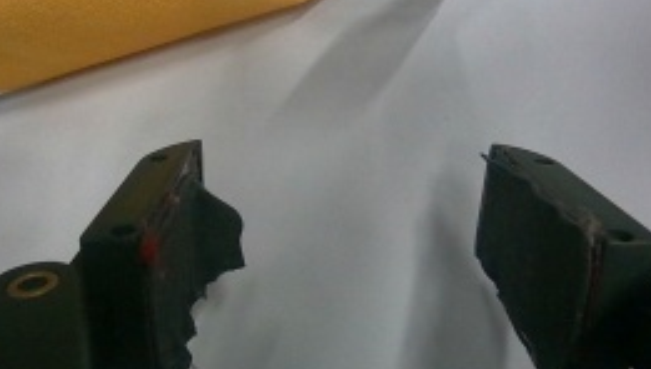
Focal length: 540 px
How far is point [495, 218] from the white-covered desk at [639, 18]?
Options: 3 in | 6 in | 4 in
4 in
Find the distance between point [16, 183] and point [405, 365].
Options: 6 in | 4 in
4 in
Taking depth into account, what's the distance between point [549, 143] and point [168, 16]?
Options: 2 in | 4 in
4 in
